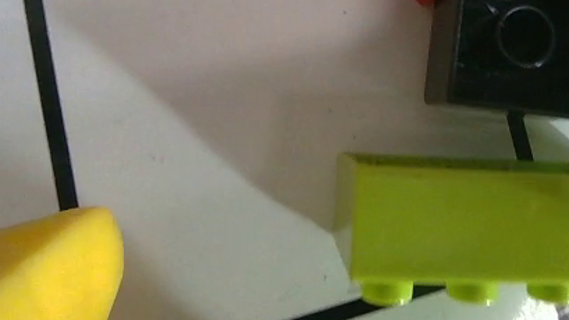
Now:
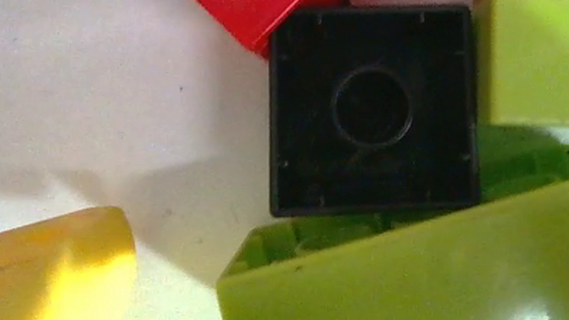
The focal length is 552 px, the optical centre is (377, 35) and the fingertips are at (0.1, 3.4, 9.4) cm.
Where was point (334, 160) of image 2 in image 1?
[493, 72]
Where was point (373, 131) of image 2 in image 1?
[524, 54]
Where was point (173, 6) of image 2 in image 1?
out of view
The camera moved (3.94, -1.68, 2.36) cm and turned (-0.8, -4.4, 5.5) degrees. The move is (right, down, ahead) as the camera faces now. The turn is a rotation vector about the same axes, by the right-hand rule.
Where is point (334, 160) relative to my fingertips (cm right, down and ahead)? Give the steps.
Same point in image 1: (493, 72)
Lens distortion: small
Without the rotation = (493, 72) rotated by (0.8, 4.4, -5.5) degrees = (541, 51)
Disparity in x = 541 − 334 = 207 px
Pixels from centre = 541 − 377 = 164 px
Depth = (focal length × move right − pixels from centre × move ahead) / disparity = (552 × 3.94 − 164 × 2.36) / 207 = (2174.88 − 387.04) / 207 = 1787.84 / 207 = 8.6 cm
Right of the camera = (x − centre x) × depth / focal length = (334 − 377) × 8.6 / 552 = -0.7 cm
Down from the camera = (y − centre y) × depth / focal length = (160 − 35) × 8.6 / 552 = 1.9 cm
Offset = (right, down, depth) − fingertips = (-0.7, 1.9, 8.6) − (0.1, 3.4, 9.4) = (-0.8, -1.5, -0.8) cm
Between the fingers? maybe
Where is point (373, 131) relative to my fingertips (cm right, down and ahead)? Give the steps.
Same point in image 1: (524, 54)
Lens distortion: small
Without the rotation = (524, 54) rotated by (0.8, 4.4, -5.5) degrees = (571, 30)
Disparity in x = 571 − 373 = 198 px
Pixels from centre = 571 − 377 = 194 px
Depth = (focal length × move right − pixels from centre × move ahead) / disparity = (552 × 3.94 − 194 × 2.36) / 198 = (2174.88 − 457.84) / 198 = 1717.04 / 198 = 8.7 cm
Right of the camera = (x − centre x) × depth / focal length = (373 − 377) × 8.7 / 552 = -0.1 cm
Down from the camera = (y − centre y) × depth / focal length = (131 − 35) × 8.7 / 552 = 1.5 cm
Offset = (right, down, depth) − fingertips = (-0.1, 1.5, 8.7) − (0.1, 3.4, 9.4) = (-0.2, -1.9, -0.7) cm
Between the fingers? no
